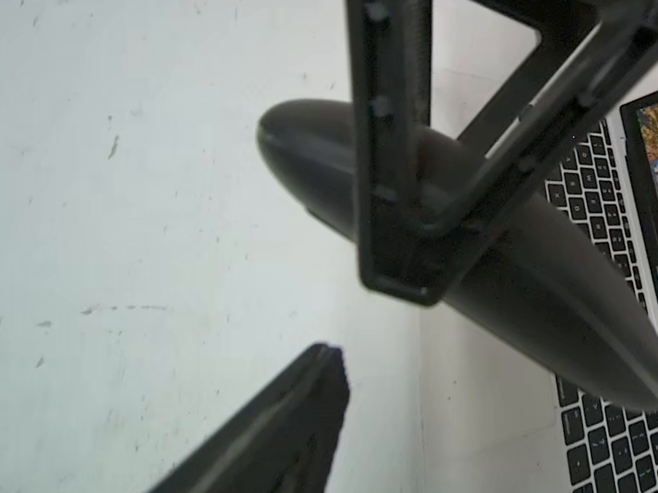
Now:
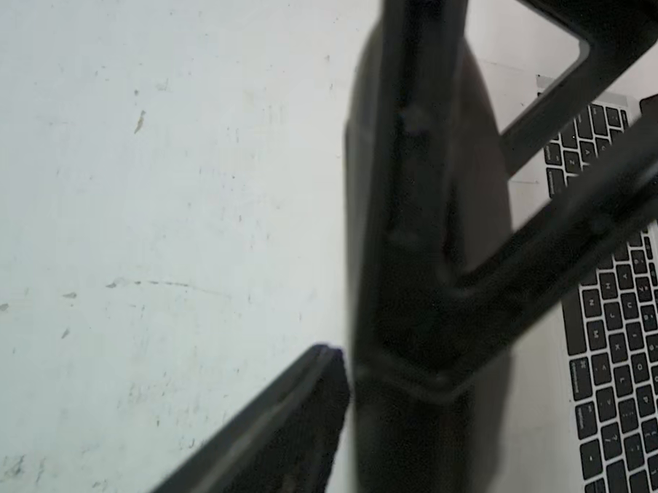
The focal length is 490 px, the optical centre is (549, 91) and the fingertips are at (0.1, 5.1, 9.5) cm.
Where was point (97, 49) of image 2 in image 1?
[69, 76]
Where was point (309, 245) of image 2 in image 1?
[288, 264]
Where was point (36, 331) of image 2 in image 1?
[9, 362]
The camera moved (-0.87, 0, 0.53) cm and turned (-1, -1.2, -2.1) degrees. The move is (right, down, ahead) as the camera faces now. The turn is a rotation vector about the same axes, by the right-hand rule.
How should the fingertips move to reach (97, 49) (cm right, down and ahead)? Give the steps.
Match in image 1: (69, 76)
Lens distortion: small
Corrected for the turn = (69, 76) rotated by (1, 1.2, 2.1) degrees = (89, 51)
Shift in x = 89 - 97 = -8 px, too small to triangulate
Depth by eye ≈ 22.4 cm
Right of the camera ≈ -20.8 cm
Down from the camera ≈ -1.8 cm
Offset = (right, down, depth) - fingertips = (-20.8, -1.8, 22.4) - (0.1, 5.1, 9.5) = (-20.9, -6.9, 12.9) cm
Would closing now pinch that exact spot? no
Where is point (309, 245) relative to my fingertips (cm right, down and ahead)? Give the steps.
Match in image 1: (288, 264)
Lens distortion: small
Corrected for the turn = (288, 264) rotated by (1, 1.2, 2.1) degrees = (297, 243)
Shift in x = 297 - 309 = -12 px
Pixels from centre = 297 - 549 = -252 px
Depth = (focal length · move right - pixels from centre · move ahead) / shift = (490 · (-0.87) - (-252) · 0.53) / (-12) = (-426.3 - (-133.56)) / (-12) = -292.74 / (-12) = 24.4 cm
Right of the camera ≈ -11.9 cm
Down from the camera ≈ 7.1 cm
Offset = (right, down, depth) - fingertips = (-11.9, 7.1, 24.4) - (0.1, 5.1, 9.5) = (-12.0, 2.0, 14.9) cm
Would closing now pinch that exact spot? no
